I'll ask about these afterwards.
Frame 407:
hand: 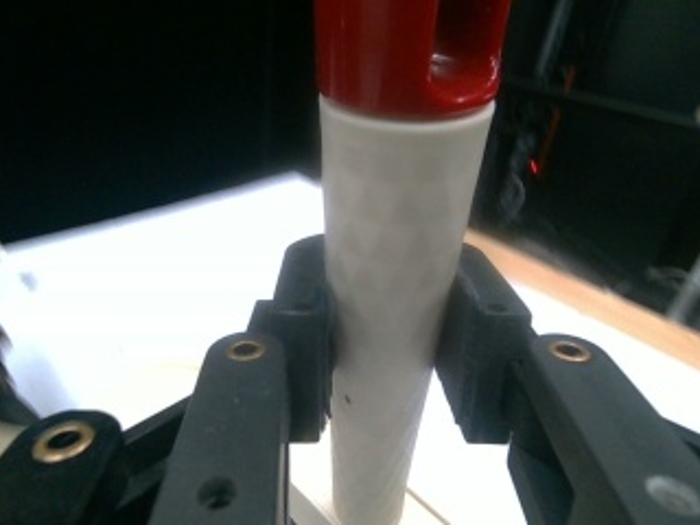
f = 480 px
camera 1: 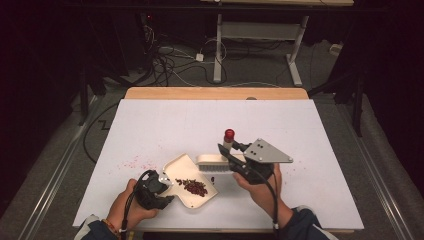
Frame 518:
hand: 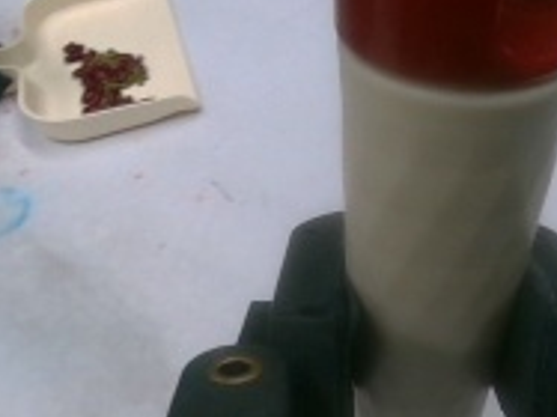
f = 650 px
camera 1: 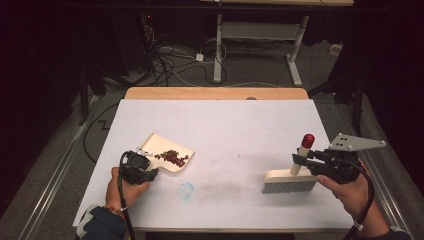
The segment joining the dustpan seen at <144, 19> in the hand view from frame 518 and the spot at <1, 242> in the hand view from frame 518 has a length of 21 centimetres.
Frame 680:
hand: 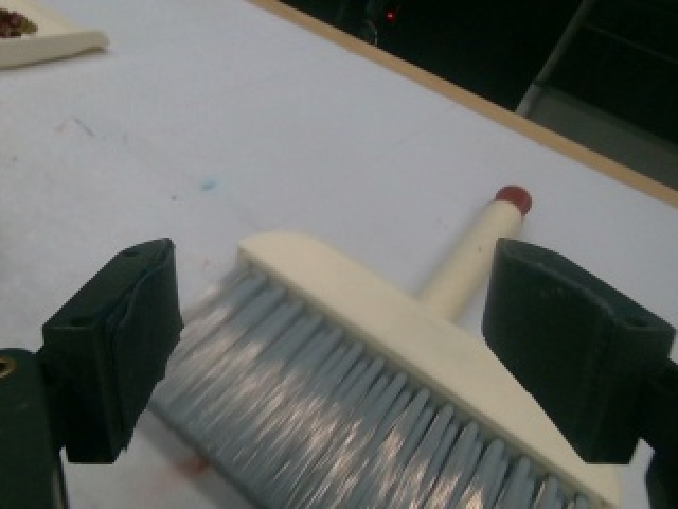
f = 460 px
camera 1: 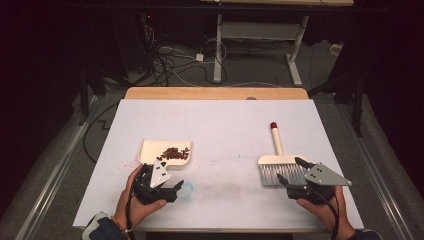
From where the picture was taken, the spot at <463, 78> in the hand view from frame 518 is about 6 centimetres away.
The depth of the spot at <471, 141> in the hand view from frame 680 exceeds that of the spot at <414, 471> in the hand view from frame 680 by 23 centimetres.
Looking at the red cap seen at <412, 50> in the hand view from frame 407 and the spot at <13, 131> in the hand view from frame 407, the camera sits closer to the red cap seen at <412, 50> in the hand view from frame 407.
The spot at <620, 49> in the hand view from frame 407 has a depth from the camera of 159 centimetres.
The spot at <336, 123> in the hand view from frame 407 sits 6 centimetres from the camera.
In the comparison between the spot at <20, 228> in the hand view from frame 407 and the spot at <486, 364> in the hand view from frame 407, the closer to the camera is the spot at <486, 364> in the hand view from frame 407.
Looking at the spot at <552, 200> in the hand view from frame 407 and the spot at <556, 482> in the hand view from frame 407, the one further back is the spot at <552, 200> in the hand view from frame 407.
